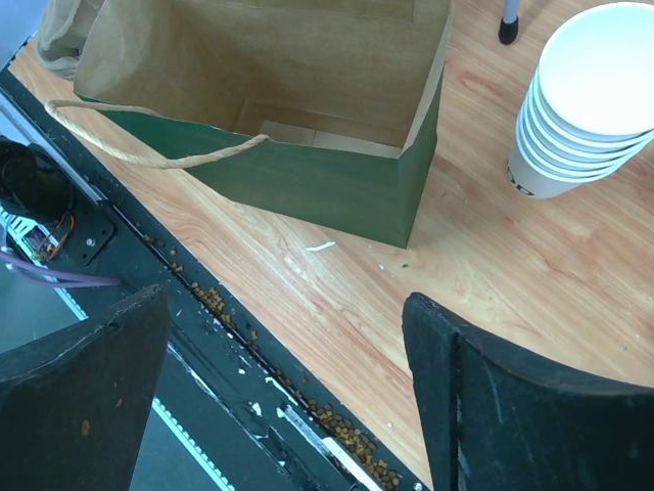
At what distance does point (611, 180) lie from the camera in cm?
45.3

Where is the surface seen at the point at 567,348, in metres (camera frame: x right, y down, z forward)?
(0.234, 0.100, 0.439)

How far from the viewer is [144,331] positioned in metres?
0.12

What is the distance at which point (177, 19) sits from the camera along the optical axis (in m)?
0.33

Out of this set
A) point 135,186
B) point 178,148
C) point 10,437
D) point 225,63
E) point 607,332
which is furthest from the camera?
point 135,186

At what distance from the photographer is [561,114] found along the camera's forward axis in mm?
281

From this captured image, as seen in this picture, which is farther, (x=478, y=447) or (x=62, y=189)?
(x=62, y=189)

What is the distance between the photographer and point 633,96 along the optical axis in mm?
275

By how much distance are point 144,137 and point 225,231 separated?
23.0cm

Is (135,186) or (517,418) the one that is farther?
(135,186)

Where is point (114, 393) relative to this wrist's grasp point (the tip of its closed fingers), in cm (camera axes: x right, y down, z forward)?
(-3.7, 1.9, -4.5)

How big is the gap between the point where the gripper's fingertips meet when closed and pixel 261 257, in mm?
368

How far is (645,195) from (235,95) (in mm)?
424

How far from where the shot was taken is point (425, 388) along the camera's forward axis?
12.1 centimetres

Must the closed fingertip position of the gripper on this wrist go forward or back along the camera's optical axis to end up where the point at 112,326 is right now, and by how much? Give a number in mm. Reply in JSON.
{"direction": "back", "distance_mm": 45}

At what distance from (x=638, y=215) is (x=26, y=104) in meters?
0.80

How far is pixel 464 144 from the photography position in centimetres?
48.7

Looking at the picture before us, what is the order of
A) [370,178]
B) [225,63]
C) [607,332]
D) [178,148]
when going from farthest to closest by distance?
[607,332]
[225,63]
[178,148]
[370,178]

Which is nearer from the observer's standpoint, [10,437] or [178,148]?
[10,437]

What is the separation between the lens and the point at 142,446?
1.647 ft

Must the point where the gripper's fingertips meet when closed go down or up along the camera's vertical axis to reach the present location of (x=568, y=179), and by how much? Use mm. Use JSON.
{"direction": "up", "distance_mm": 70}

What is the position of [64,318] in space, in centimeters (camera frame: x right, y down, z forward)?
(-33.9, 9.5, 54.7)

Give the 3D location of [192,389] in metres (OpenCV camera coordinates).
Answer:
(-0.156, 0.166, 0.500)

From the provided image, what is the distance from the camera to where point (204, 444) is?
1.599 feet

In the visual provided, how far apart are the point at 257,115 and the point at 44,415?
465 millimetres

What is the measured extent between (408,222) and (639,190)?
0.25 metres

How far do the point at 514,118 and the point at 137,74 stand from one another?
1.248ft
